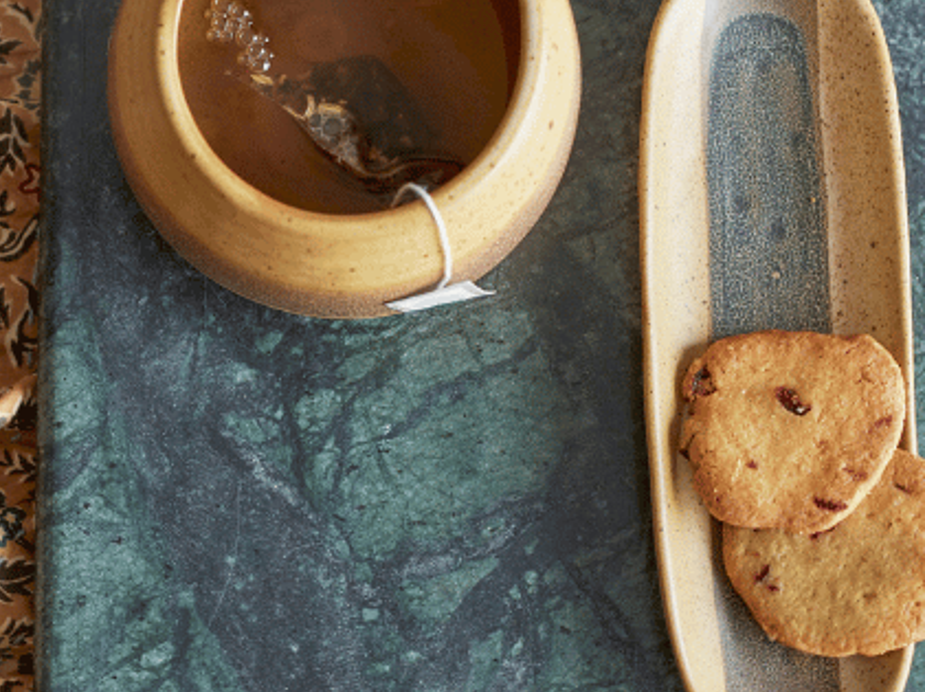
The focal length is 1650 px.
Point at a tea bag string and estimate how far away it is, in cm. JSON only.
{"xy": [440, 227], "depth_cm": 34.4}
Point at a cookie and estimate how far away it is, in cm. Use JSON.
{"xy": [792, 427], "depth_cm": 39.4}
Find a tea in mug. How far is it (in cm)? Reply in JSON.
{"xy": [350, 42], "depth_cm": 38.8}
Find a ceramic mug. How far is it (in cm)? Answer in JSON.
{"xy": [464, 201], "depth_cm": 34.4}
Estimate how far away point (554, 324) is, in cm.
41.5
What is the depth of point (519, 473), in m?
0.409
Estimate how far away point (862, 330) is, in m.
0.412
